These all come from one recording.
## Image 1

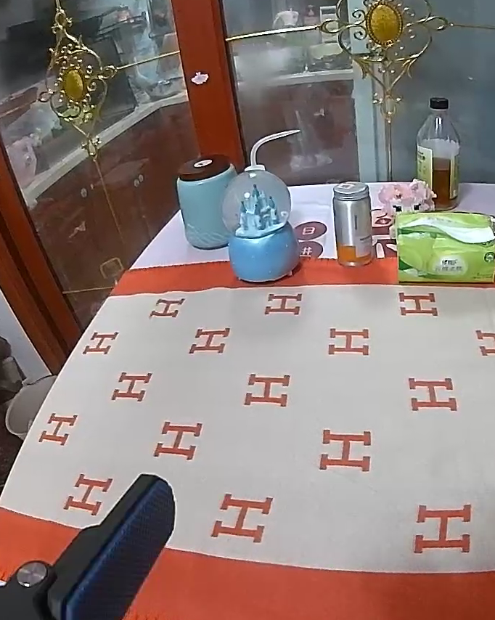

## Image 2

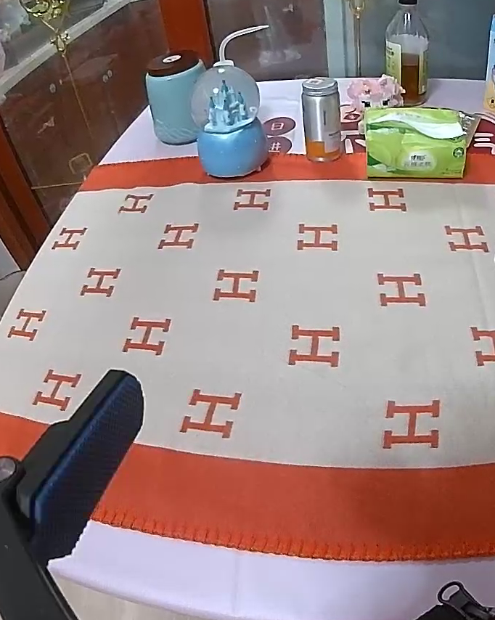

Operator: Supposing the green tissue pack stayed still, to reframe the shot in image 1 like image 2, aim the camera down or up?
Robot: down
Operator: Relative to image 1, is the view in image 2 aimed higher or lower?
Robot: lower
